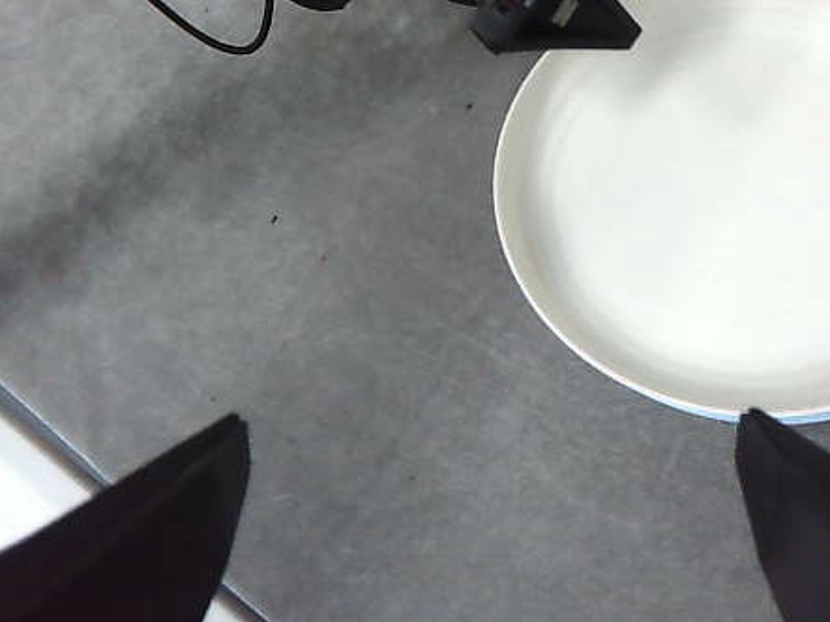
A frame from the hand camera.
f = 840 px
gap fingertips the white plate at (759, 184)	27.4 cm.
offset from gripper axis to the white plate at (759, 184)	11.5 cm right, 3.9 cm down.
